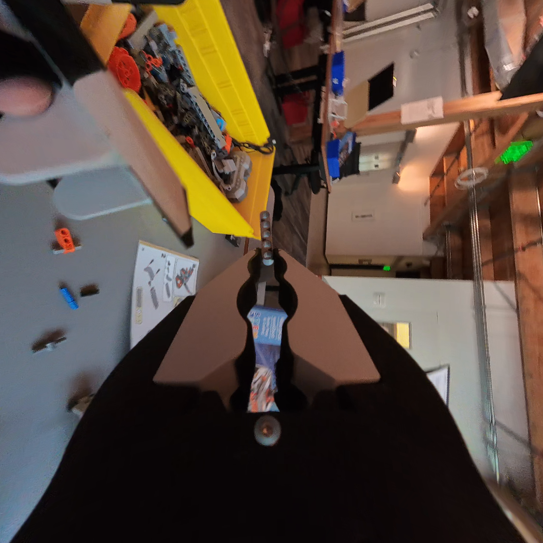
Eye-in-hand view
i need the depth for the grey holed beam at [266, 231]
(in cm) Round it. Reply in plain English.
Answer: In this image, the depth of the grey holed beam at [266, 231] is roughly 15 centimeters.
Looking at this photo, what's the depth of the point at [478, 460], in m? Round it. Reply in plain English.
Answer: Along the camera's viewing axis, the point at [478, 460] is 3.45 meters out.
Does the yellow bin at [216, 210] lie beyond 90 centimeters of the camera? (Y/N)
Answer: N
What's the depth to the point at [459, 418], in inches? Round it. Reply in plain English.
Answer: Relative to the camera, the point at [459, 418] sits at a depth of 141 inches.
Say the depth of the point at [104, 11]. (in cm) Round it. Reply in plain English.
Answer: The distance from the camera to the point at [104, 11] is 20 centimeters.
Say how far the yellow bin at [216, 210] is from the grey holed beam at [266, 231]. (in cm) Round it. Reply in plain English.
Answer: The yellow bin at [216, 210] and the grey holed beam at [266, 231] sit about 22 centimeters from each other.
